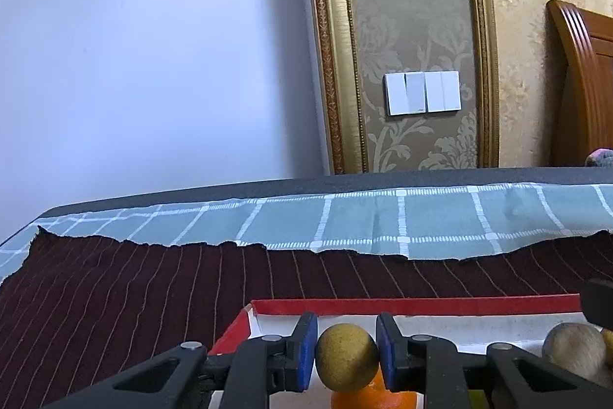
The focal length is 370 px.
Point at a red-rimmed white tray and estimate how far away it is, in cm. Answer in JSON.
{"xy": [399, 304], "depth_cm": 22.3}
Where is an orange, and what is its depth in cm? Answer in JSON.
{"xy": [374, 404], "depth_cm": 16.1}
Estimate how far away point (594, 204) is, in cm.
38.5
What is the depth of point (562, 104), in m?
0.827
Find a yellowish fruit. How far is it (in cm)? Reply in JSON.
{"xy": [346, 358], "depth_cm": 12.6}
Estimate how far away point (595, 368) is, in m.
0.170
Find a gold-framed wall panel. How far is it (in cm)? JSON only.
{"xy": [399, 29], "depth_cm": 67.2}
